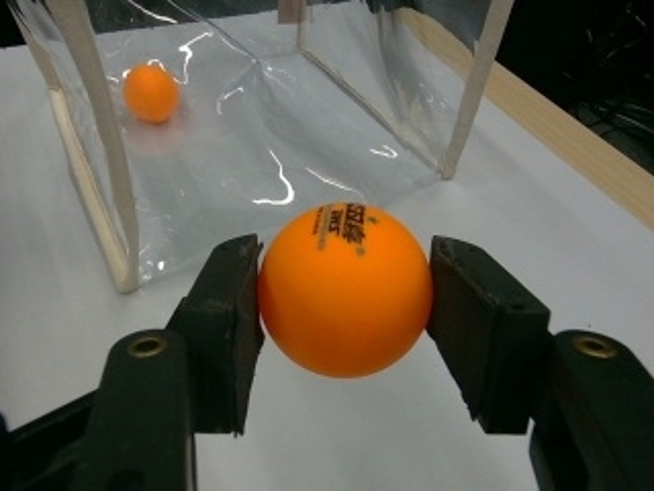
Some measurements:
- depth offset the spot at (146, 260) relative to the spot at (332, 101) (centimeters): -12
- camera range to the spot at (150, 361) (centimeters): 6
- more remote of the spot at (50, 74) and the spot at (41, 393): spot at (50, 74)
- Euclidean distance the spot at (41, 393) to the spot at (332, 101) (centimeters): 30
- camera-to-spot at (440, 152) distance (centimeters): 35
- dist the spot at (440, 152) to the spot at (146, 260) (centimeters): 23
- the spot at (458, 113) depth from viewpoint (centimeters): 28
